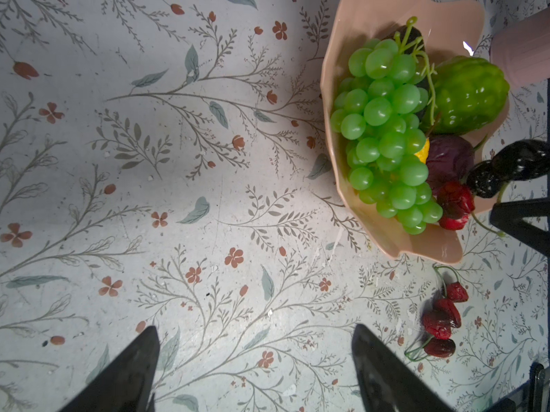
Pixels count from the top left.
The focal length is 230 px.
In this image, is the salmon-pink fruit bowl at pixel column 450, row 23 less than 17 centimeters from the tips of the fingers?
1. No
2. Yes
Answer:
1. No
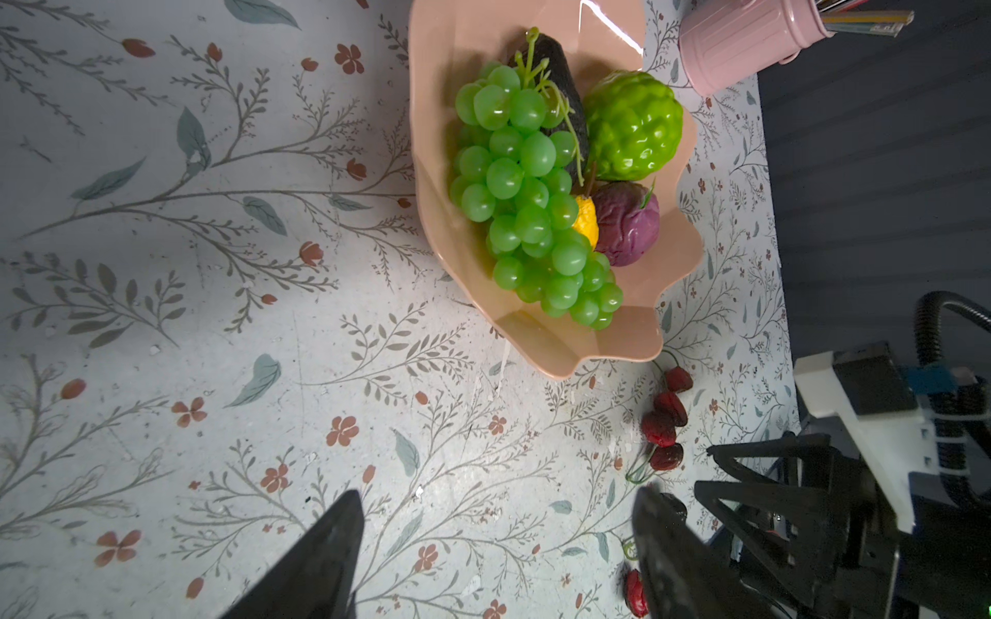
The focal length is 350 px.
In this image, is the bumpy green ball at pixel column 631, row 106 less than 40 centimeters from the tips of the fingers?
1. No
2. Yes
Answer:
2. Yes
